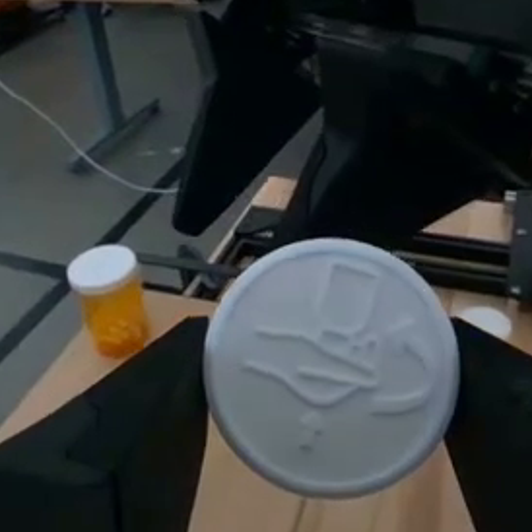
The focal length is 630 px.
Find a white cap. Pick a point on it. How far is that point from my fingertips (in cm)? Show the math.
Where the fingertips would meet: pixel (330, 353), depth ~ 11.0 cm
White cap: pixel (331, 395), depth ~ 8.8 cm
Ahead = object depth - fingertip depth = 8.8 - 11.0 = -2.2 cm
Right of the fingertips ~ -0.2 cm
Down from the fingertips ~ 0.2 cm
Straight-line distance = sqrt(ahead**2 + right**2 + down**2) = sqrt((-2.2)**2 + (-0.2)**2 + 0.2**2) = 2.2 cm
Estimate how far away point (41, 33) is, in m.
4.53
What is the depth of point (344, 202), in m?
0.15
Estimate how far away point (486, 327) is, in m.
0.54
